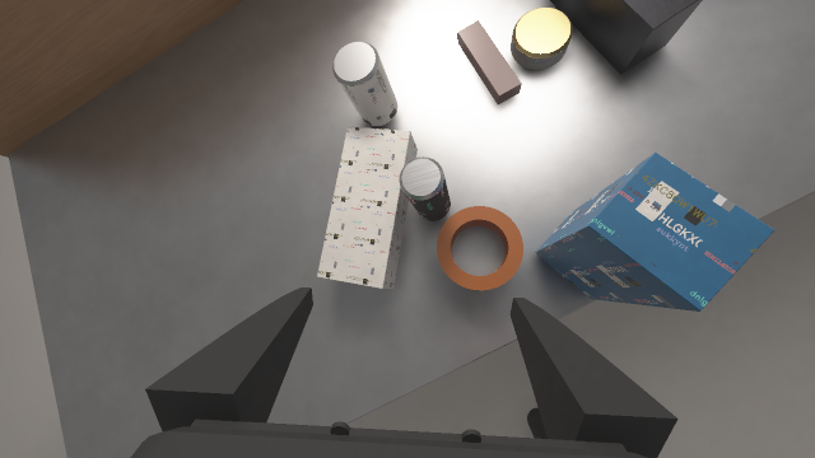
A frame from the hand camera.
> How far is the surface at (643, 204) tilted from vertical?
90 degrees
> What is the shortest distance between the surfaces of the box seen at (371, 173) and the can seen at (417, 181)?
1.3 cm
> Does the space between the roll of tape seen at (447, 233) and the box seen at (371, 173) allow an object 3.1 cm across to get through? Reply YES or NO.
YES
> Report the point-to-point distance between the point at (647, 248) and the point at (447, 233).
23.6 cm
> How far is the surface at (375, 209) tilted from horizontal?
0 degrees
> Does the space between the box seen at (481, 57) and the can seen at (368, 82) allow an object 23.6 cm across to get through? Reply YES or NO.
NO
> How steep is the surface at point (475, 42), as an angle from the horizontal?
0 degrees
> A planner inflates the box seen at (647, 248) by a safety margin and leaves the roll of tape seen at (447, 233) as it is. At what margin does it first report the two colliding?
2.3 cm
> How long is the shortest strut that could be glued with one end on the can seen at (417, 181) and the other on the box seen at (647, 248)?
13.7 cm
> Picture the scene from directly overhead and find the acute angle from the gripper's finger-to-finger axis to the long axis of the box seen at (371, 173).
83 degrees
